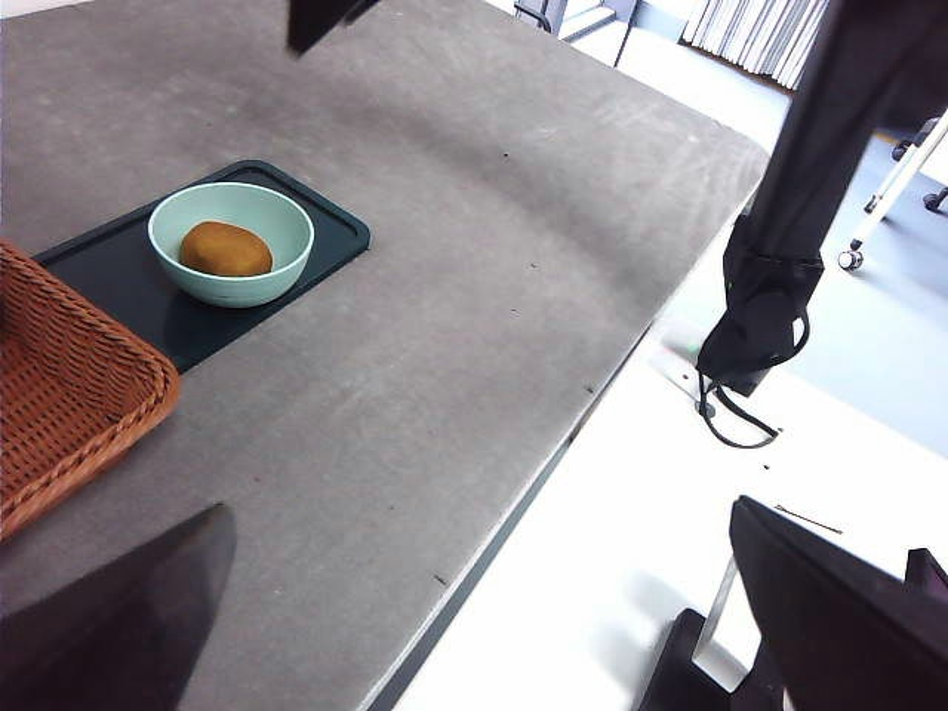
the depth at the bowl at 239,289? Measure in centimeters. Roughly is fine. approximately 51 cm
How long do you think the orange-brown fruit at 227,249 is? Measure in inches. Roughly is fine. approximately 3 in
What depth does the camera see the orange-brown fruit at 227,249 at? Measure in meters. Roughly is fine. approximately 0.53 m
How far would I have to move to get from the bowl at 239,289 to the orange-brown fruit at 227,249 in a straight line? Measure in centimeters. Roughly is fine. approximately 4 cm
